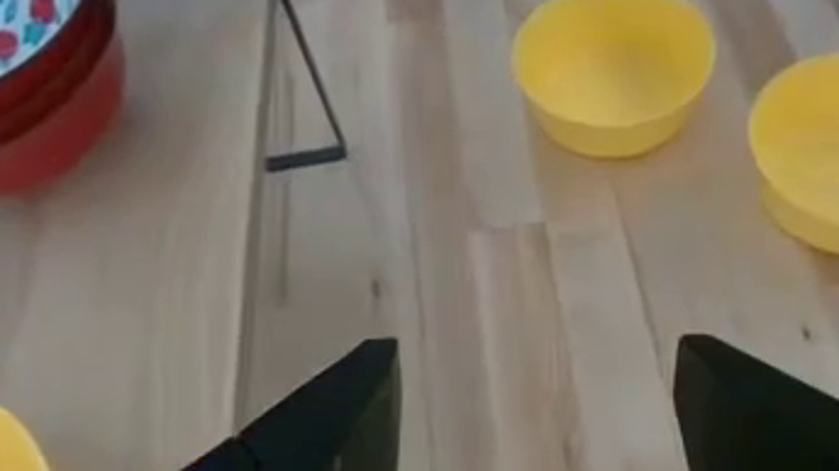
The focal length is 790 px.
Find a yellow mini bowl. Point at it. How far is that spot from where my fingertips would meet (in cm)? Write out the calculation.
Where the fingertips would meet: pixel (546, 377), depth ~ 11.0 cm
Yellow mini bowl: pixel (610, 50), depth ~ 51.4 cm
Ahead = object depth - fingertip depth = 51.4 - 11.0 = 40.4 cm
Right of the fingertips ~ 7.9 cm
Down from the fingertips ~ -14.2 cm
Distance = sqrt(ahead**2 + right**2 + down**2) = sqrt(40.4**2 + 7.9**2 + (-14.2)**2) = 43.5 cm
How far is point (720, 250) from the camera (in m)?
0.438
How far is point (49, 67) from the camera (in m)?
0.272
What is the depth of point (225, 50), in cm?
36.7
